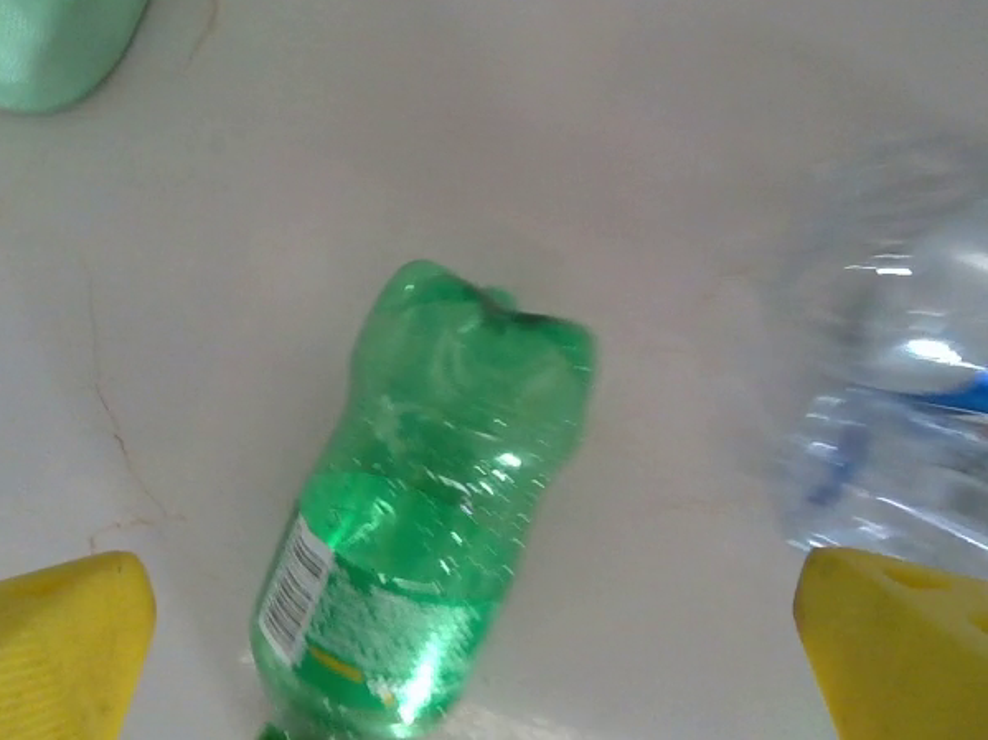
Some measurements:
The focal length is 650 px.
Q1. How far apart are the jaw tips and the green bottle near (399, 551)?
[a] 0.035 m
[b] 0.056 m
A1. b

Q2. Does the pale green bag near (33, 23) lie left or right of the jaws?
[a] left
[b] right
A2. a

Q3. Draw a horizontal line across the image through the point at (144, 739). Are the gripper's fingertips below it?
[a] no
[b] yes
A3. a

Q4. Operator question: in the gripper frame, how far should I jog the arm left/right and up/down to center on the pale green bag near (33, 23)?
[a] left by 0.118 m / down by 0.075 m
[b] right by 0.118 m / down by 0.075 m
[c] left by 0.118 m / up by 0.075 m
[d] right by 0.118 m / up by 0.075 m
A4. c

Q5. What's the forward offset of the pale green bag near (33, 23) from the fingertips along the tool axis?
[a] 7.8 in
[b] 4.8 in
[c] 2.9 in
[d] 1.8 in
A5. b

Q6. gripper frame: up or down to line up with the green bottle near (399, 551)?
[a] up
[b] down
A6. b

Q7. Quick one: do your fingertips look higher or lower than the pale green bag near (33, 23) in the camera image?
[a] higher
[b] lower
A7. b

